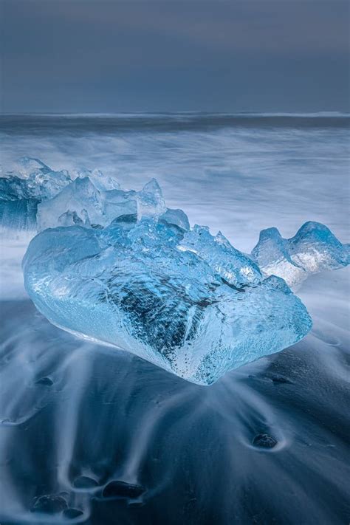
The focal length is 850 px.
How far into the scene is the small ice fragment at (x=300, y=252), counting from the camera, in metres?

~3.27 metres.

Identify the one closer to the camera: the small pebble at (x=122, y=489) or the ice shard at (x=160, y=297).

The small pebble.

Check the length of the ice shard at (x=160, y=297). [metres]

~0.84 metres.

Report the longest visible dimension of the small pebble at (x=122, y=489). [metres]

~0.10 metres.

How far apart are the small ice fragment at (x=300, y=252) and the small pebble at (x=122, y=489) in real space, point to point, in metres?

~1.53 metres.

